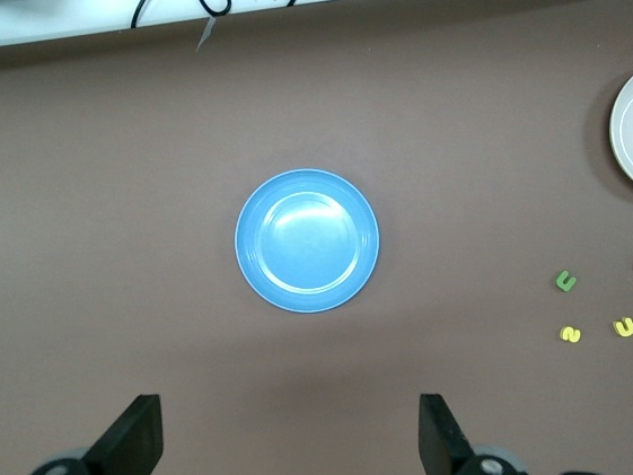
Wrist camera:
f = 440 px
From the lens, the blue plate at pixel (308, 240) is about 61.3 cm away.
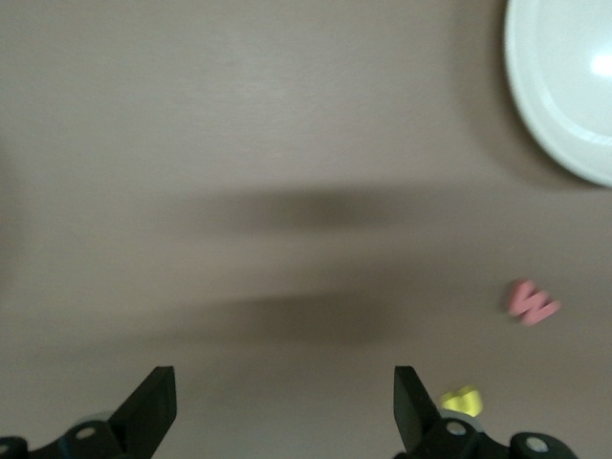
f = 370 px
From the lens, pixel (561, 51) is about 23.0 cm away.
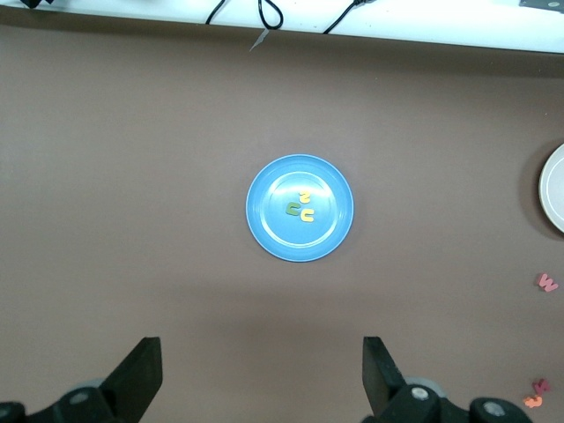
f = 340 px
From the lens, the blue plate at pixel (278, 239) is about 64.1 cm away.
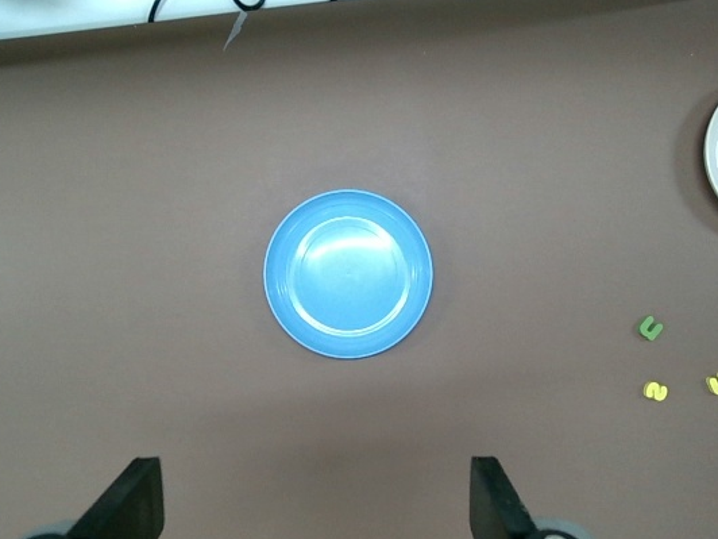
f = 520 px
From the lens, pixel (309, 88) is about 63.8 cm away.
